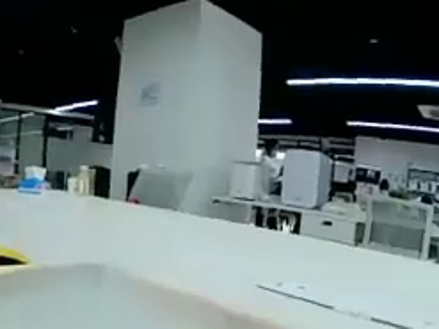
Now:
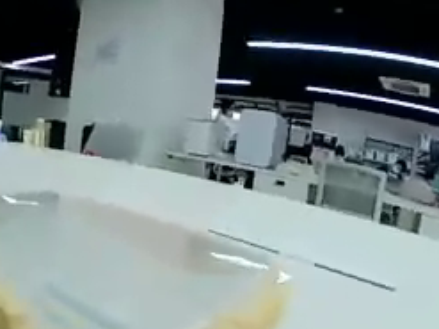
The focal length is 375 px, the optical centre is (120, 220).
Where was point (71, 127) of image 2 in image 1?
[116, 173]
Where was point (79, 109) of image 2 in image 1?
[122, 155]
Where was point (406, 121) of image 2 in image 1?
out of view
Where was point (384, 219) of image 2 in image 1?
[432, 253]
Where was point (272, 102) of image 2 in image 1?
[315, 139]
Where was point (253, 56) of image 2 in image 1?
[293, 94]
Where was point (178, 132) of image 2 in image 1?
[223, 175]
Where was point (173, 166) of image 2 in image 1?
[219, 212]
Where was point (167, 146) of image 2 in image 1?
[213, 190]
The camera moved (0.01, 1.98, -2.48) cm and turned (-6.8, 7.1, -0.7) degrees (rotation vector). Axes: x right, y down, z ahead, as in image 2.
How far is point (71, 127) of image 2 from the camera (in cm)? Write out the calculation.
In image 1: (116, 173)
Lens distortion: small
With the camera's turn undone = (116, 173) rotated by (6.8, -7.1, 0.7) degrees = (69, 126)
Shift in x = 69 - 71 = -2 px, too small to triangulate
Depth by eye ≈ 372.7 cm
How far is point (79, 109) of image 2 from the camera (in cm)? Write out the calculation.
In image 1: (122, 155)
Lens distortion: small
With the camera's turn undone = (122, 155) rotated by (6.8, -7.1, 0.7) degrees = (76, 107)
Shift in x = 76 - 79 = -3 px, too small to triangulate
Depth by eye ≈ 364.1 cm
